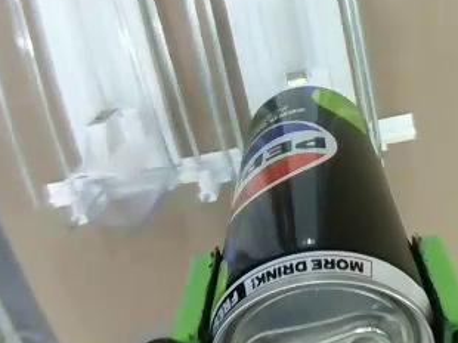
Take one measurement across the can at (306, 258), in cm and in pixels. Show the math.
Physical size ≈ 4.6 cm
Endpoints: (223, 255), (415, 262)
Apparent size = √((415 − 223)² + (262 − 255)²) = 192 px
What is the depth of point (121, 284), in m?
0.367
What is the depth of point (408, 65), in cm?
32.7
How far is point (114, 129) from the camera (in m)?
0.299
